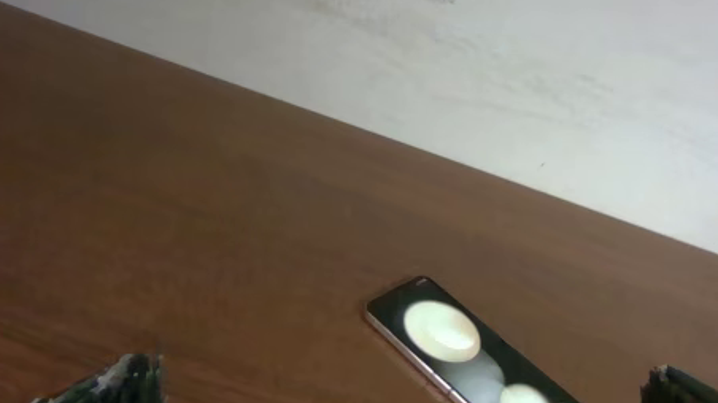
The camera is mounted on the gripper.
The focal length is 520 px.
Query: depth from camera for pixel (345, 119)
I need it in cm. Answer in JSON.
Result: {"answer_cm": 63.4}
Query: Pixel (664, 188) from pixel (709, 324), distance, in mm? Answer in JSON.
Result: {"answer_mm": 184}
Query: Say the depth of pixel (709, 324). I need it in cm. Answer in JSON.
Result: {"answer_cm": 47.0}
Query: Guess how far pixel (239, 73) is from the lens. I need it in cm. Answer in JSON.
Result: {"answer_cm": 63.5}
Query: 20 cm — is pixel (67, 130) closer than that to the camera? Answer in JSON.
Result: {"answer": false}
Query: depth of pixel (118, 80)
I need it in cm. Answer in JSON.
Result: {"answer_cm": 56.8}
